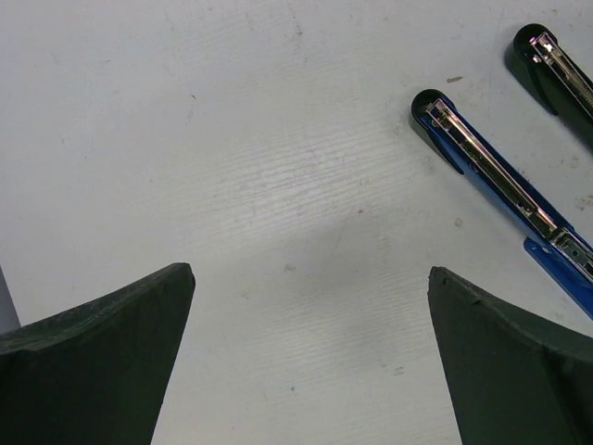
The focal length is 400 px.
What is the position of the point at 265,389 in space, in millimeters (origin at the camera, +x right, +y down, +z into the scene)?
(-25, 136, 326)

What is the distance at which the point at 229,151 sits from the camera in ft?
1.05

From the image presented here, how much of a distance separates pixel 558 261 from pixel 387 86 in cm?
18.4

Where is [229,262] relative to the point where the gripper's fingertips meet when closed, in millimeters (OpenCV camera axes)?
(-58, 14, 176)

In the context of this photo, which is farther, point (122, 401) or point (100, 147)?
point (100, 147)

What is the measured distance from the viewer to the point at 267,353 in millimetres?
325

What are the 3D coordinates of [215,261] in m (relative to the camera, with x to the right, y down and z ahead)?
(-0.064, 0.032, 0.326)

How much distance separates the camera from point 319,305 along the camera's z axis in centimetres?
31.9

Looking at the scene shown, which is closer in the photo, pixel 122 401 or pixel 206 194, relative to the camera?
pixel 122 401

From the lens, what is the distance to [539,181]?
29.8 cm

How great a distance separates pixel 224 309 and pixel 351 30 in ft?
0.79

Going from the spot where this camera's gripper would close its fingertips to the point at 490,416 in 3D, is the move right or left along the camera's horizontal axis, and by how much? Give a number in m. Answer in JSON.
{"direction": "right", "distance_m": 0.041}

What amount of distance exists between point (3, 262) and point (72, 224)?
0.07 meters

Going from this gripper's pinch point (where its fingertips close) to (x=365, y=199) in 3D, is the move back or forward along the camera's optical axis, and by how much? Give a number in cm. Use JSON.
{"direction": "forward", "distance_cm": 16.3}

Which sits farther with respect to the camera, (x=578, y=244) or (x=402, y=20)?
(x=402, y=20)

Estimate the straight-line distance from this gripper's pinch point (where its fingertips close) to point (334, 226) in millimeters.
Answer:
169

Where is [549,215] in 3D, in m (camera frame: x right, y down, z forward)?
(0.182, -0.005, 0.274)

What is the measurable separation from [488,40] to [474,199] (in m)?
0.12

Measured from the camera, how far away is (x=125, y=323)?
0.10 metres

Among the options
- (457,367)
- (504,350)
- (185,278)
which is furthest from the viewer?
(185,278)

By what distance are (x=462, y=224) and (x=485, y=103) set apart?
95mm

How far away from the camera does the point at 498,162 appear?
0.902 feet

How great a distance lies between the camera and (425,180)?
30.7cm

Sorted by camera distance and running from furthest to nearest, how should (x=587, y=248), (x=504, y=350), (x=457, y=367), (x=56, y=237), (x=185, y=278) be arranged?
(x=56, y=237), (x=587, y=248), (x=185, y=278), (x=457, y=367), (x=504, y=350)

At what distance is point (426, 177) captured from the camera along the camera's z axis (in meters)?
0.31

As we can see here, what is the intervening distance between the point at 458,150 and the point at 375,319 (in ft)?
0.47

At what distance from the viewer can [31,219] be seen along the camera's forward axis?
1.114ft
